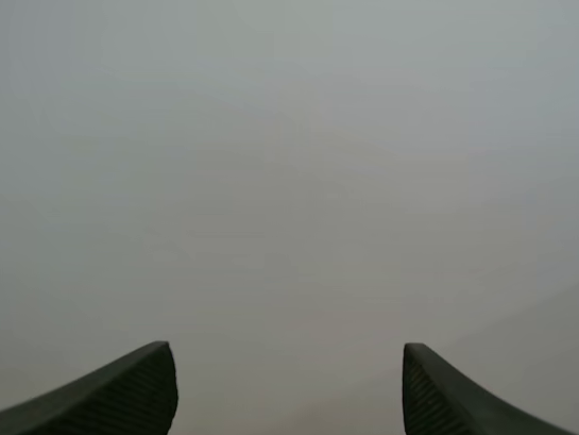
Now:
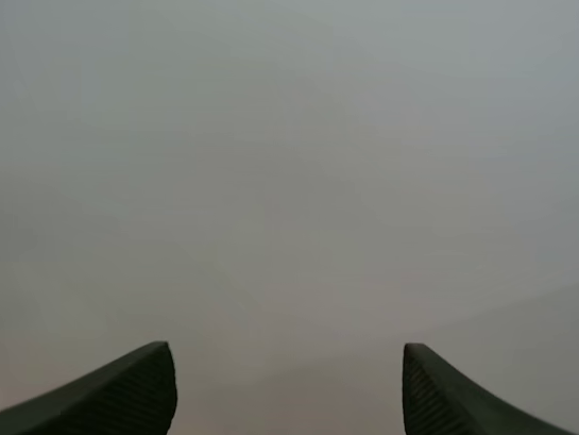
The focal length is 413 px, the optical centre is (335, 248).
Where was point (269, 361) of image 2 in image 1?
[297, 400]
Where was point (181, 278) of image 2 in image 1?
[212, 333]
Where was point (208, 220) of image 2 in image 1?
[233, 279]
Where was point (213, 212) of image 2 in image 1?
[236, 272]
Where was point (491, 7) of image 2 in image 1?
[439, 88]
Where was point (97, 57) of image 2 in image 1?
[135, 160]
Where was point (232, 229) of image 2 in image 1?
[254, 284]
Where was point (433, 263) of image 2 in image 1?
[428, 292]
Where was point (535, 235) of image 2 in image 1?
[509, 257]
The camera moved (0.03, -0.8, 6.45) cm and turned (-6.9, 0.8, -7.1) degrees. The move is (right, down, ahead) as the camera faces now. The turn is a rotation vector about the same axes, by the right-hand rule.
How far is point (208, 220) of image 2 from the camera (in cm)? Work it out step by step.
In image 1: (233, 279)
Lens distortion: small
Without the rotation = (233, 279) rotated by (6.9, -0.8, 7.1) degrees = (227, 216)
Disparity in x = 227 − 208 = 19 px
Pixels from centre = 227 − 335 = -108 px
Depth = (focal length × move right − pixels from centre × move ahead) / disparity = (413 × 0.03 − (-108) × 6.45) / 19 = (12.39 − (-696.6)) / 19 = 708.99 / 19 = 37.3 cm
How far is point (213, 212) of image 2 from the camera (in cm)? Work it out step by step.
In image 1: (236, 272)
Lens distortion: small
Without the rotation = (236, 272) rotated by (6.9, -0.8, 7.1) degrees = (231, 209)
Disparity in x = 231 − 213 = 18 px
Pixels from centre = 231 − 335 = -104 px
Depth = (focal length × move right − pixels from centre × move ahead) / disparity = (413 × 0.03 − (-104) × 6.45) / 18 = (12.39 − (-670.8)) / 18 = 683.19 / 18 = 38.0 cm
